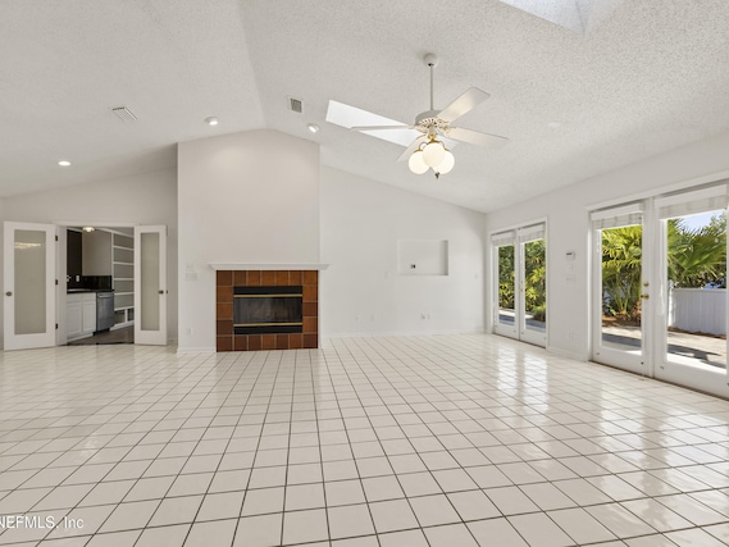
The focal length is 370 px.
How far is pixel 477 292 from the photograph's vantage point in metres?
7.86

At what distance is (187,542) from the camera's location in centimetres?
161

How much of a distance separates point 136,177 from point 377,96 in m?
4.83

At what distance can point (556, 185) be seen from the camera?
18.4ft

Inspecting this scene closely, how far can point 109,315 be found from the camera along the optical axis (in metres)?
7.97

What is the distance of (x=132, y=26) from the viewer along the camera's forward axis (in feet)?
10.1

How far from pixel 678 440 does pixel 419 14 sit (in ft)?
12.1

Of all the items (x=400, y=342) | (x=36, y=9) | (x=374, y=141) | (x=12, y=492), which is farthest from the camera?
(x=400, y=342)

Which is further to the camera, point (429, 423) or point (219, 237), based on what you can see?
point (219, 237)

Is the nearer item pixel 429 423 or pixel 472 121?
pixel 429 423

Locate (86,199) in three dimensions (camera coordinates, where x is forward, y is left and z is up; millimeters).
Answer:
(6280, 4894, 1307)

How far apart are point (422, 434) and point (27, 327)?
22.5ft

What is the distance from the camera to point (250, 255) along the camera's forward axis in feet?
19.4

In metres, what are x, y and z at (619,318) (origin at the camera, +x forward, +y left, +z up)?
(4.86, -3.31, -0.58)

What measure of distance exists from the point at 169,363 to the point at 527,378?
4.67 meters

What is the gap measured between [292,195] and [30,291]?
4.70m

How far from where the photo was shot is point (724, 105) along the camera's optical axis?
124 inches

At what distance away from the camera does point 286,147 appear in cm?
601

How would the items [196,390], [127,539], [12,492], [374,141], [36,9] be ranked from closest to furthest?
[127,539] < [12,492] < [36,9] < [196,390] < [374,141]

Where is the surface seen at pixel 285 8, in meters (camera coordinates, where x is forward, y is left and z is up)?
(3.11, 0.68, 2.27)

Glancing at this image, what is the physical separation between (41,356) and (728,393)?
27.8ft

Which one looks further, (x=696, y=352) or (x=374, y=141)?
(x=374, y=141)

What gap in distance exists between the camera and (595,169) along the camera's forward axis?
4.85 metres
